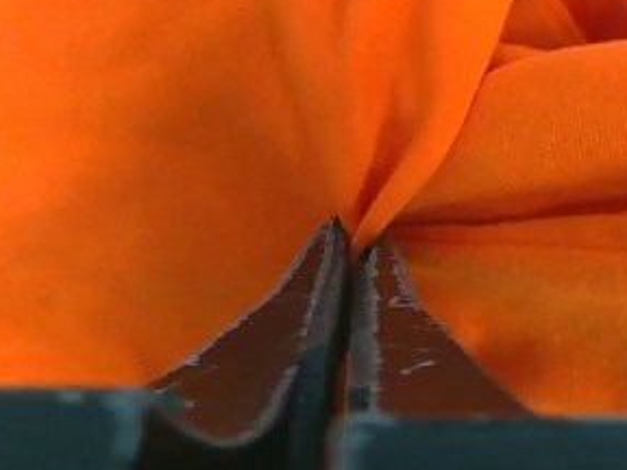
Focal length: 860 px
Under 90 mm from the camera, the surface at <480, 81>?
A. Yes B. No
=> B
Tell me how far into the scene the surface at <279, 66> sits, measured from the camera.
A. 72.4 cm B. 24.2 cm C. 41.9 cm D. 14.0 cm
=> D
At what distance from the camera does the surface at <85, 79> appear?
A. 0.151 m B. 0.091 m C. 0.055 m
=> A
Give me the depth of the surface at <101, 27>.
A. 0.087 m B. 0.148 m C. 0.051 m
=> B
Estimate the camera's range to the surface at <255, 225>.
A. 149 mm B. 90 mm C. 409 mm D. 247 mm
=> A
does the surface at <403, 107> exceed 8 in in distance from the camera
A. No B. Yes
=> A
